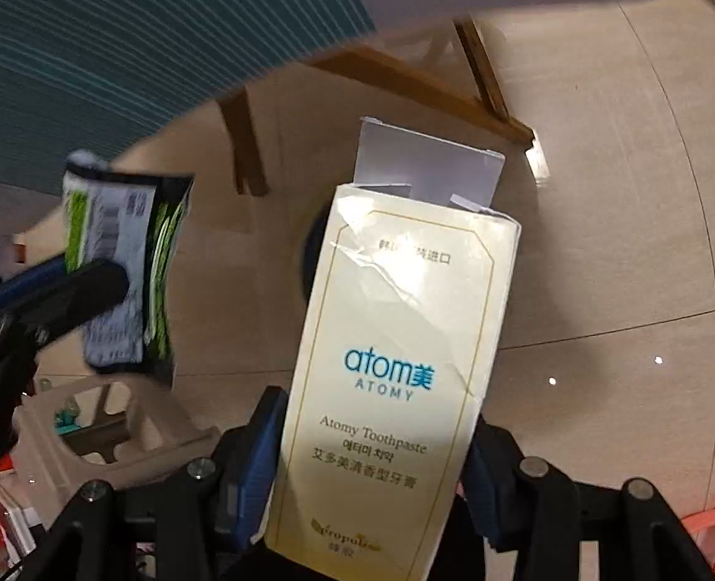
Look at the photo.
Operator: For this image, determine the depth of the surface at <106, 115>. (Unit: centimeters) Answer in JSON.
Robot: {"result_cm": 12.8}
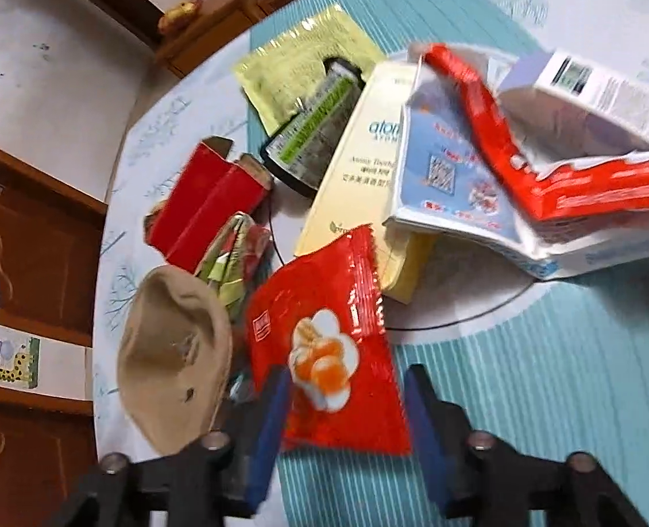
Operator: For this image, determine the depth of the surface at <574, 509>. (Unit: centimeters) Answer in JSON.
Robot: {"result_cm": 4.5}
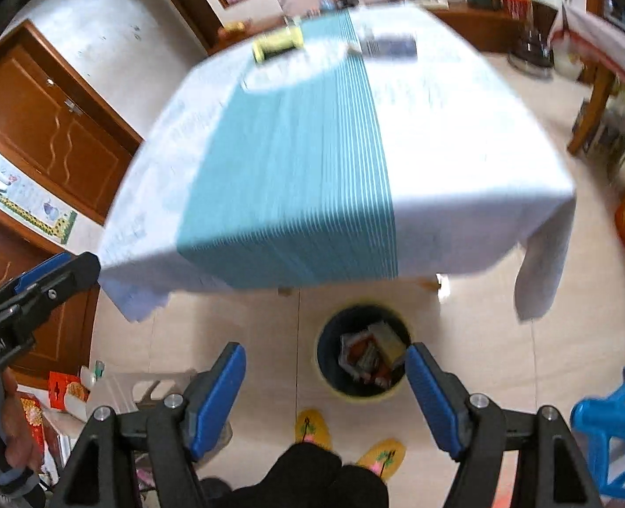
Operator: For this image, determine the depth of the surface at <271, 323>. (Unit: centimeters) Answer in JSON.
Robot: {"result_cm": 90.9}
